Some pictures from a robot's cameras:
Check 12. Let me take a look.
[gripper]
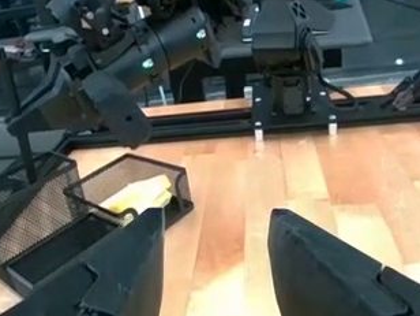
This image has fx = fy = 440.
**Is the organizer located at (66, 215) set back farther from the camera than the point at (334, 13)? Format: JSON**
{"answer": false}

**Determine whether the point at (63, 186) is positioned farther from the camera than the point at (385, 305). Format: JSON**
{"answer": true}

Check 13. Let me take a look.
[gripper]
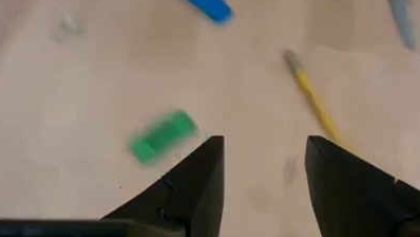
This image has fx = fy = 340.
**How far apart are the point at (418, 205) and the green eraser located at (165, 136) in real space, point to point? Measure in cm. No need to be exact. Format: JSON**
{"answer_cm": 21}

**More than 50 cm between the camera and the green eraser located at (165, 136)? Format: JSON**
{"answer": false}

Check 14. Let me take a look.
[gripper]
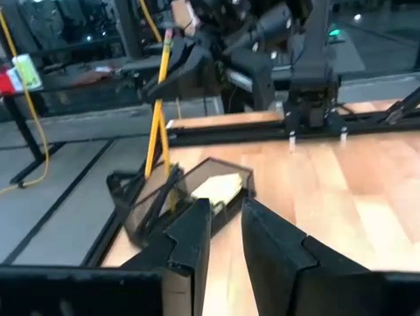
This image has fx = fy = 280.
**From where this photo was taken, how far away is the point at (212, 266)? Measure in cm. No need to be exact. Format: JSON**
{"answer_cm": 39}

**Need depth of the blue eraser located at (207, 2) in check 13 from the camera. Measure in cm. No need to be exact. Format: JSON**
{"answer_cm": 31}

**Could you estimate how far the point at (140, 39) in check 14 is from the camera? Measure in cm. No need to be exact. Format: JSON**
{"answer_cm": 103}

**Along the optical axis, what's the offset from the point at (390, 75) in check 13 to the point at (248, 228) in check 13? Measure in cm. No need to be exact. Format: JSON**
{"answer_cm": -7}

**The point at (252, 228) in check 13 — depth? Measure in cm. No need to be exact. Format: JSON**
{"answer_cm": 25}

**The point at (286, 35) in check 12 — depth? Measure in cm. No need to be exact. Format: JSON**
{"answer_cm": 60}

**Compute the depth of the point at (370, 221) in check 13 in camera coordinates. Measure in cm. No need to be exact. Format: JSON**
{"answer_cm": 6}

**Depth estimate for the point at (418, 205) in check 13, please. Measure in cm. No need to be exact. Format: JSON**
{"answer_cm": 6}

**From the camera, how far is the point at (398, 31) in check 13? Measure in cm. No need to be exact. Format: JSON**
{"answer_cm": 33}

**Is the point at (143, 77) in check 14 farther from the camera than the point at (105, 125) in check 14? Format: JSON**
{"answer": false}

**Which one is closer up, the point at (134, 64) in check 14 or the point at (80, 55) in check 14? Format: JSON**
{"answer": "point at (134, 64) in check 14"}

